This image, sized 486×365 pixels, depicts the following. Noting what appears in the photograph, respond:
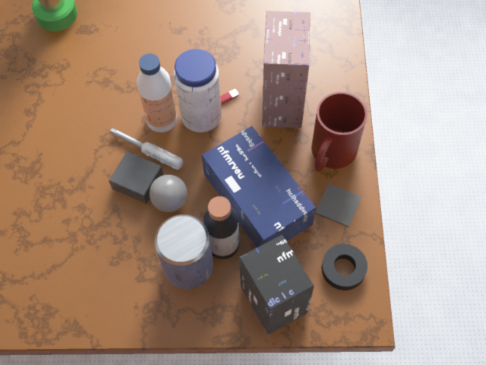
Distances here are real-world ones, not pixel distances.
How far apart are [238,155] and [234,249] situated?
5.51 inches

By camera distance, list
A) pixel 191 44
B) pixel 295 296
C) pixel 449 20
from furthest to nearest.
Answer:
pixel 449 20, pixel 191 44, pixel 295 296

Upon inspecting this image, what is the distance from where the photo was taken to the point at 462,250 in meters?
1.728

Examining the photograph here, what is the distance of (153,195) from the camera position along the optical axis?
1.054 metres

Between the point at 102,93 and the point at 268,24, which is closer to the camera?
the point at 268,24

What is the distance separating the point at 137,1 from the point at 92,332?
0.603 meters

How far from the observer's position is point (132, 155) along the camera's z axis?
109.8cm

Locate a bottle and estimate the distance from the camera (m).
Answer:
(222, 228), 0.961 m

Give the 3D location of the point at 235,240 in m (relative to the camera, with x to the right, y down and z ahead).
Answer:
(-0.010, 0.084, 1.015)

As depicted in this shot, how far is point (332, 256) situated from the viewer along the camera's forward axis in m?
1.034

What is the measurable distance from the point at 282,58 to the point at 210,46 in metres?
0.259

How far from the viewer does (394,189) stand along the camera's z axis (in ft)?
5.916

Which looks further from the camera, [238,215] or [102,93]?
[102,93]

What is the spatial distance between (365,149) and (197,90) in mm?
293

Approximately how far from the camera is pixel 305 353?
1.621m

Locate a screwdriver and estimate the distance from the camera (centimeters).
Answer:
(152, 150), 111.7 centimeters

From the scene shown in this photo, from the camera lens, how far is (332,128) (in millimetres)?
1145

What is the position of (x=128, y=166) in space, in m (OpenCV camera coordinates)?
(-0.177, -0.025, 1.090)

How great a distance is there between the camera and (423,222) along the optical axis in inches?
69.38
